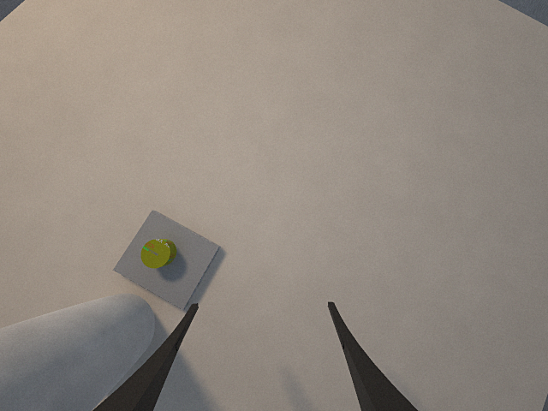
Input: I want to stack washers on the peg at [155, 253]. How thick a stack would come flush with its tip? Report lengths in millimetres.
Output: 15 mm
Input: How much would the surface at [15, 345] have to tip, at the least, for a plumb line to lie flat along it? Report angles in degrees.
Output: 0°
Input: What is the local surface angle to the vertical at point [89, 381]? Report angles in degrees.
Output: 1°
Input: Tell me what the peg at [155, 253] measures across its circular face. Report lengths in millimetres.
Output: 31 mm
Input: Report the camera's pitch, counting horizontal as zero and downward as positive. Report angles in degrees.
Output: 80°
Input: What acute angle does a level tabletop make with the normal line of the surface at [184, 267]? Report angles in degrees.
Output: 90°
